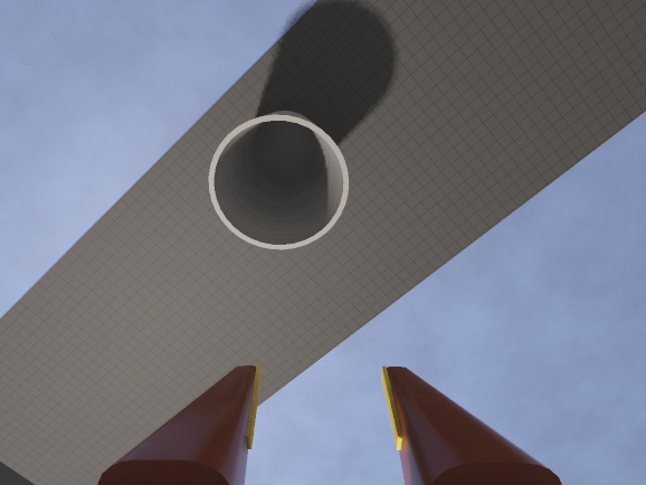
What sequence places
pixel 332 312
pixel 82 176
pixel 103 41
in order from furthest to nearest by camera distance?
1. pixel 332 312
2. pixel 82 176
3. pixel 103 41

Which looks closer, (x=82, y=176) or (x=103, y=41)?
(x=103, y=41)

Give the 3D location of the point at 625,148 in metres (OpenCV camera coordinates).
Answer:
(0.218, -0.069, 0.367)

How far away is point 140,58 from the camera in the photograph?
32.9 centimetres

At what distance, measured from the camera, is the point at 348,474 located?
48.4 cm

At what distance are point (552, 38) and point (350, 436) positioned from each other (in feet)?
1.193

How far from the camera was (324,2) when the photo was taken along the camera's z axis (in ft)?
1.045

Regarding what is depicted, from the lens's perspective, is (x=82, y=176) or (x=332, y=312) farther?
(x=332, y=312)

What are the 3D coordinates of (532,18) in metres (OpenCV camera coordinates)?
(0.137, -0.148, 0.328)

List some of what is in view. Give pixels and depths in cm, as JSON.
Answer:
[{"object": "cup", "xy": [278, 181], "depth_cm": 36.0}]

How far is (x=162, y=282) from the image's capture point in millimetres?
395

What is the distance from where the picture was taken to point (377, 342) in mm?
426

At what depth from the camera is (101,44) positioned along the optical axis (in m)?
0.324

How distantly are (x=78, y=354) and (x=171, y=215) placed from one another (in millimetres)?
156

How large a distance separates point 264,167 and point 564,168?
0.219 m

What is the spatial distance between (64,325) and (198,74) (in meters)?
0.237

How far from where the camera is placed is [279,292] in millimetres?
402

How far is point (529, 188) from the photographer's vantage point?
375 millimetres
